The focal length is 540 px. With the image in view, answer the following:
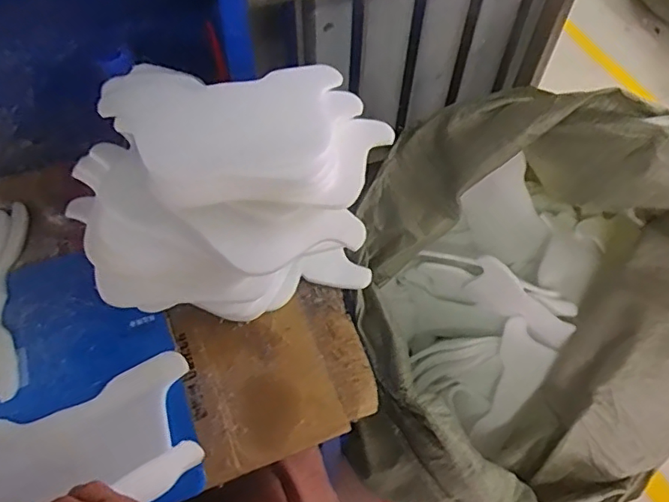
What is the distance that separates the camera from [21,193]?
0.726 metres

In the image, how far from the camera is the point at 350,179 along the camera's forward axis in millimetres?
556

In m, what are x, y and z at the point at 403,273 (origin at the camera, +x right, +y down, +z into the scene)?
(0.125, 0.040, 0.981)

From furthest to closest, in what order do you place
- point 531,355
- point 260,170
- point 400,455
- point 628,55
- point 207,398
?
1. point 628,55
2. point 531,355
3. point 400,455
4. point 207,398
5. point 260,170

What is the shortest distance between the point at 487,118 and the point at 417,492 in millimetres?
548

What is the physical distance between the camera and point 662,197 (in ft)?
2.400

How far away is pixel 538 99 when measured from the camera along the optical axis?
755 millimetres

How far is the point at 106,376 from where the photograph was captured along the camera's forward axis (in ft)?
1.921

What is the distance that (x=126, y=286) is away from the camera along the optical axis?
1.833 feet

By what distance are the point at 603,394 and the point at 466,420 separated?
25.0 centimetres

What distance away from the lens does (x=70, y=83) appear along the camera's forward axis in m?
0.661

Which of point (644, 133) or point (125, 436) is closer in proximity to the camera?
point (125, 436)

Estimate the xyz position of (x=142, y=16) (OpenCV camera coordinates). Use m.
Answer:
(-0.215, -0.262, 0.612)

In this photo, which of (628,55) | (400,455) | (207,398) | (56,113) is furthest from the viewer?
(628,55)

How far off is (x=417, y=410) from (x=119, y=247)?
0.423m

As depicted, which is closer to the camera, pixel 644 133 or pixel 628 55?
pixel 644 133

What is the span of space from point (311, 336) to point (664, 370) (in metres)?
0.467

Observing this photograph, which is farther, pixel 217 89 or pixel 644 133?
pixel 644 133

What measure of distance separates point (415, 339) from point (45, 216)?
661 millimetres

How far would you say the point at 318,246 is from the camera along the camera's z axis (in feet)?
1.903

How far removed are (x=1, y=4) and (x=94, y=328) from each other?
33.3 centimetres

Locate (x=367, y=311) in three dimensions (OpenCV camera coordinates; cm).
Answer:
(4.9, 9.0, 80.9)

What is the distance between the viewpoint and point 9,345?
0.606 m
